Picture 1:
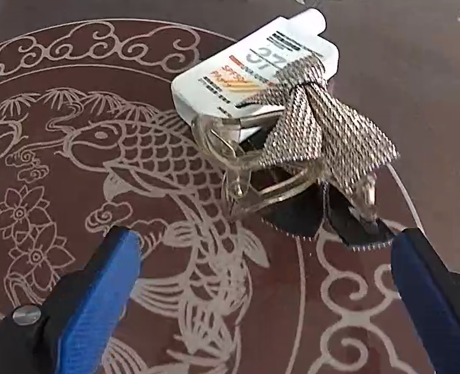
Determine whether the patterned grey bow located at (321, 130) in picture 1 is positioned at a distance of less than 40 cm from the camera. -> Yes
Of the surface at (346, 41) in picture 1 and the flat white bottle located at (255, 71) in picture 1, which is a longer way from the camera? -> surface at (346, 41) in picture 1
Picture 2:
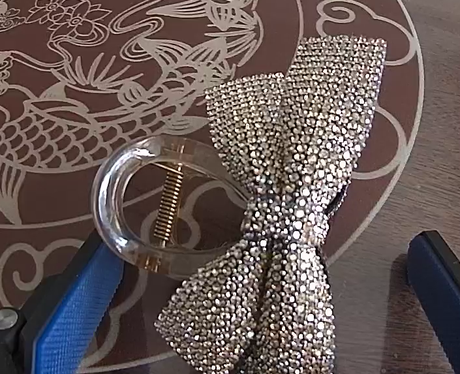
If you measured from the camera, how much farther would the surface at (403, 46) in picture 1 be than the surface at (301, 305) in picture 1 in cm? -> 8.0
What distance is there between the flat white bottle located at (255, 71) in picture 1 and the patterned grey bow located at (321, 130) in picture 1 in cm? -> 7.3
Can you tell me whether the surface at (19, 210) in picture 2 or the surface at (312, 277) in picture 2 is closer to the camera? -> surface at (312, 277) in picture 2
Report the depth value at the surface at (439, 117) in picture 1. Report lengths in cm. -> 20.0
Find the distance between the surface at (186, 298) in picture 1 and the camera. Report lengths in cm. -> 16.0
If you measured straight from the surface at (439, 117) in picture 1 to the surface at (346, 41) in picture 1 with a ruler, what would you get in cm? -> 8.2
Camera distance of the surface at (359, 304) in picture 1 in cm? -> 15.2
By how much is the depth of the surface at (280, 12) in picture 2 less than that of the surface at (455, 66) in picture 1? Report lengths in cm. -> 4.1
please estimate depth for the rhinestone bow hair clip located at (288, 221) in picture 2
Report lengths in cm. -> 9.0
